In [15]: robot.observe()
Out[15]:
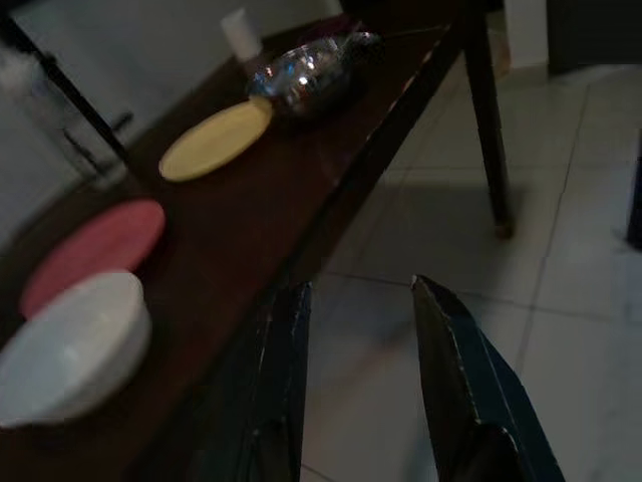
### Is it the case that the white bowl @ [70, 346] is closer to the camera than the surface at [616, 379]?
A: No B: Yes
B

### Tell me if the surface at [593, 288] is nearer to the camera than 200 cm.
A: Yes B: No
A

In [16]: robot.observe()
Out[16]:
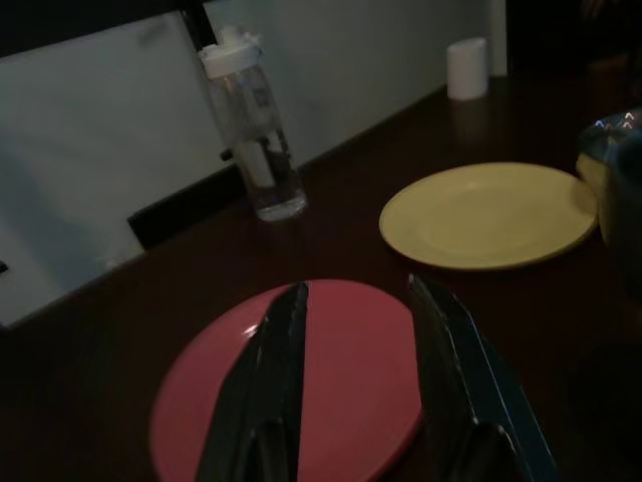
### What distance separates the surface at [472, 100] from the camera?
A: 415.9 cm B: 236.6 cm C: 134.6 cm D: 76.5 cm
D

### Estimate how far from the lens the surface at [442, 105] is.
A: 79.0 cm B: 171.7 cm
A

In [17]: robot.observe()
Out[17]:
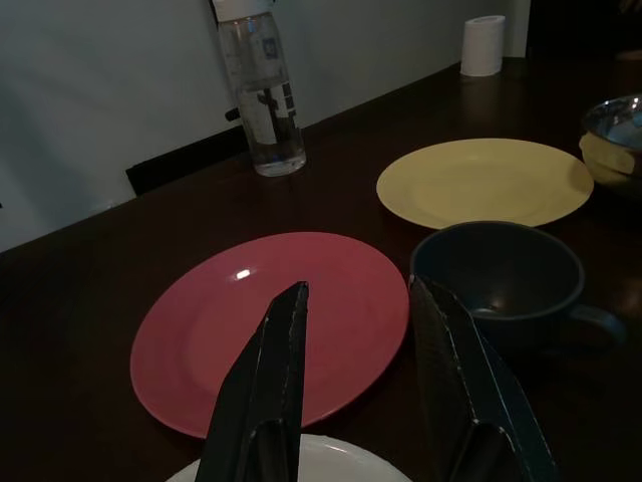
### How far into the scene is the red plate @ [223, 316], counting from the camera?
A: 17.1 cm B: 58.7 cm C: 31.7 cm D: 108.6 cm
C

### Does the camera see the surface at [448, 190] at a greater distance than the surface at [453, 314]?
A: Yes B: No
A

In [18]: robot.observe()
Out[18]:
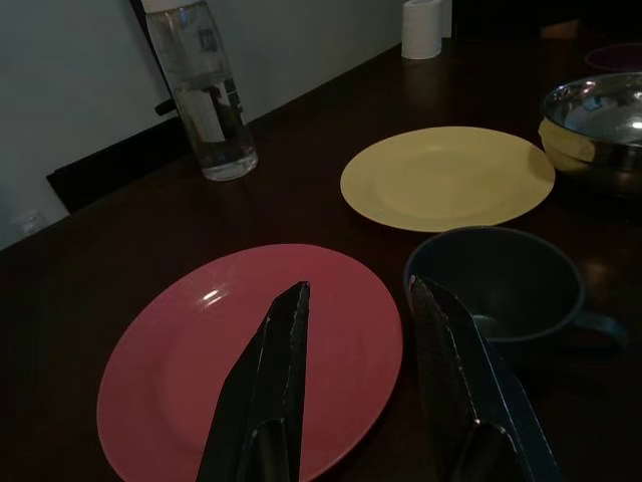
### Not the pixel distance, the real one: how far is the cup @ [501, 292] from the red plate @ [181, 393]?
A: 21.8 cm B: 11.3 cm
A

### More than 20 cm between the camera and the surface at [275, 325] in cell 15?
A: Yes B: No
B

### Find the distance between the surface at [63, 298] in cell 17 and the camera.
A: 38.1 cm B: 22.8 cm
A

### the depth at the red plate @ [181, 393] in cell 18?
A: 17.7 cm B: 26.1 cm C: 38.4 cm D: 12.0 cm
B

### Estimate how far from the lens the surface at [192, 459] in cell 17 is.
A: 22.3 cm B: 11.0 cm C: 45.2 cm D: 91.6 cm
A

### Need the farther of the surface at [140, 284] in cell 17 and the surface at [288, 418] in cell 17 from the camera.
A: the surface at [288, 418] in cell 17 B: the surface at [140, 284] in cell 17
B

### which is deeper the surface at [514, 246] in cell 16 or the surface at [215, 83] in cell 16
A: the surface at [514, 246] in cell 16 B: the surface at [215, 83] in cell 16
B

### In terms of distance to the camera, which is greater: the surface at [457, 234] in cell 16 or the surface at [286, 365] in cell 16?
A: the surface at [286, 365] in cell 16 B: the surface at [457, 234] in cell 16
B

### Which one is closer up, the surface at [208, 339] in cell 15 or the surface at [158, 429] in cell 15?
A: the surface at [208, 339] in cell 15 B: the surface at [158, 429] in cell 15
B

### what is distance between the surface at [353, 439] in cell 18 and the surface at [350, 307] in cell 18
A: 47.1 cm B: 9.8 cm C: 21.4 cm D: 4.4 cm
B

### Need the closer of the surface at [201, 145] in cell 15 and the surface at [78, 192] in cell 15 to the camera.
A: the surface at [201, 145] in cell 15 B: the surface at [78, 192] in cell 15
A

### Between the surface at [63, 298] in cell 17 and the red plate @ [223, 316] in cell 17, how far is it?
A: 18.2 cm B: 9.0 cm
A

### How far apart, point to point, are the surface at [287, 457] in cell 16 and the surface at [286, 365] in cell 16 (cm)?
1.5 cm

